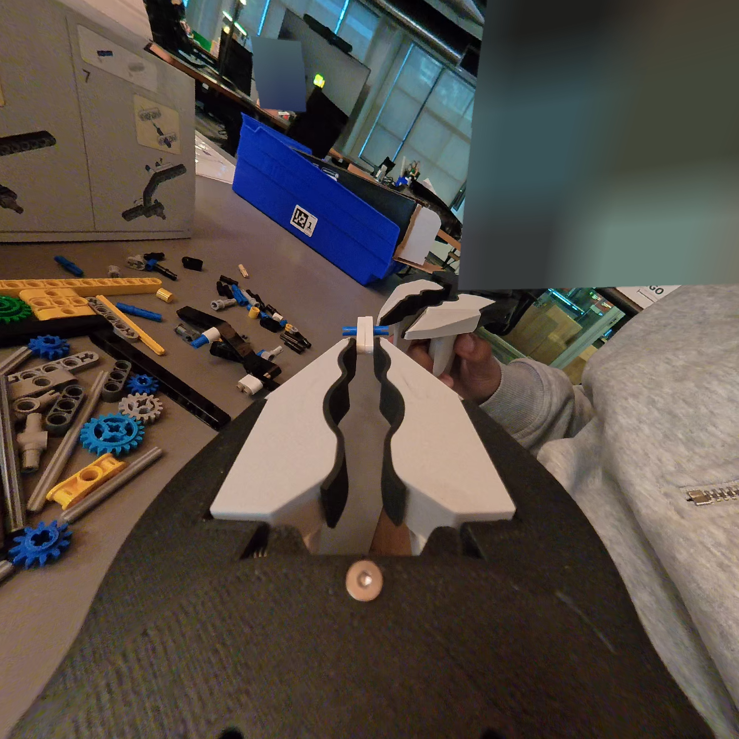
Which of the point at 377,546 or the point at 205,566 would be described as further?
the point at 377,546

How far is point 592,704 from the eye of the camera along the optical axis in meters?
0.039

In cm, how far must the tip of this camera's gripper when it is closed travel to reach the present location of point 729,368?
19.7

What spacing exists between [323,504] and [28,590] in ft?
0.346

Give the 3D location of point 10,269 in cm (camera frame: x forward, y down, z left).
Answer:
(17.5, -5.6, 20.3)

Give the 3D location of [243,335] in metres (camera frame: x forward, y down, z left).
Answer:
(0.229, -0.025, 0.093)

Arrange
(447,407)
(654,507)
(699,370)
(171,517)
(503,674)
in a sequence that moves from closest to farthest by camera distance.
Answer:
(503,674), (171,517), (447,407), (654,507), (699,370)

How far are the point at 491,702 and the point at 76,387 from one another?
0.182 m

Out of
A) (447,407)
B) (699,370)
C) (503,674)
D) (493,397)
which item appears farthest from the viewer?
(493,397)

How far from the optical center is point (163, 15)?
5.609 feet

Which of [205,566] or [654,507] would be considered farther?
[654,507]

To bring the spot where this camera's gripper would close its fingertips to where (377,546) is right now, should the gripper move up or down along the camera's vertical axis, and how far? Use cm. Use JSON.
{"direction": "down", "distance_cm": 11.5}

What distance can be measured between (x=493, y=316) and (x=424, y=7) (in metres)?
6.567

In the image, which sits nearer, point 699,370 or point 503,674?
point 503,674

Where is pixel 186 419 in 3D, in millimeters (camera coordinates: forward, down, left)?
(166, 27, 98)

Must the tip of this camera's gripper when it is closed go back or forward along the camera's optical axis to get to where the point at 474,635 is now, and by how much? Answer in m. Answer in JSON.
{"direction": "back", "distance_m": 0.108}

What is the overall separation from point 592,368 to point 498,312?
12.4 centimetres

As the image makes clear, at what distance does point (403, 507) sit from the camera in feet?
0.238

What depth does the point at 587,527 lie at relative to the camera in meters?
0.062

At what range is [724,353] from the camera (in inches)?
6.97

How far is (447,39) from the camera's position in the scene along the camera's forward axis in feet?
14.661

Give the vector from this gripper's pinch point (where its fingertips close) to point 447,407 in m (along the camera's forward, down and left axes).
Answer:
(-0.061, 0.026, -0.023)

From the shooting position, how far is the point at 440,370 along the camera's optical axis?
9.36 inches

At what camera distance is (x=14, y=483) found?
106 mm

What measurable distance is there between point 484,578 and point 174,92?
36.1cm

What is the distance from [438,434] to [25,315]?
20.8 centimetres

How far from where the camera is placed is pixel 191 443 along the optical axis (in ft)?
0.515
